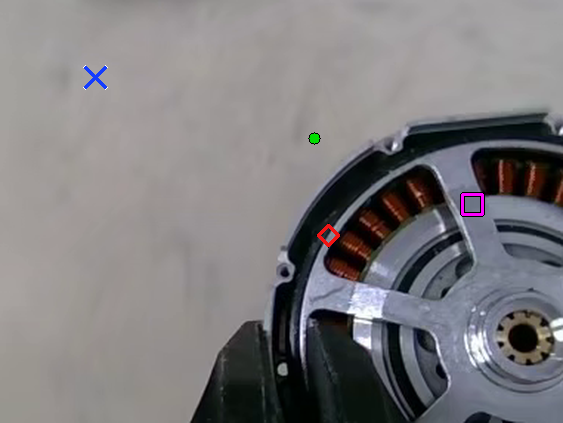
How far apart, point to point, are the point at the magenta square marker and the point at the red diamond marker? 2.4 centimetres
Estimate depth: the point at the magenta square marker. 9.8 centimetres
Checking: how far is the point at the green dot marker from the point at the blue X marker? 7.2 centimetres
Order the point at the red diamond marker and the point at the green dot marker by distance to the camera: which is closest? the point at the red diamond marker
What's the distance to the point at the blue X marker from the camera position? 18.0 centimetres
